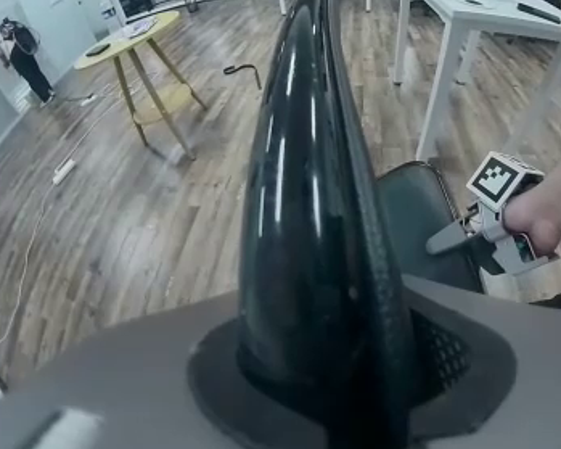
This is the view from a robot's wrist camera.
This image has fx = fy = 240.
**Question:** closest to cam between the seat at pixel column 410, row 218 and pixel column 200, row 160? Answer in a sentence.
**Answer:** The seat at pixel column 410, row 218 and pixel column 200, row 160 differ in depth, and the closer of them is the seat at pixel column 410, row 218.

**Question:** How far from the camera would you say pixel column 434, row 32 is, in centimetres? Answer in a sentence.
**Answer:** Looking through the camera, pixel column 434, row 32 is about 153.3 cm away.

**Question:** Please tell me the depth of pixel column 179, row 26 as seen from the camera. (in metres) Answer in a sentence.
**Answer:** Pixel column 179, row 26 is at a depth of 2.916 m.

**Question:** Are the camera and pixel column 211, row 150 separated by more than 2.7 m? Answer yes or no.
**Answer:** no

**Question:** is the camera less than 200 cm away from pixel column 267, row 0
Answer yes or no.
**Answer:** no

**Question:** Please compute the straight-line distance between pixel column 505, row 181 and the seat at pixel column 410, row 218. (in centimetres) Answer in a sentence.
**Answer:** Measured point to point, pixel column 505, row 181 and the seat at pixel column 410, row 218 are 19.0 cm apart.

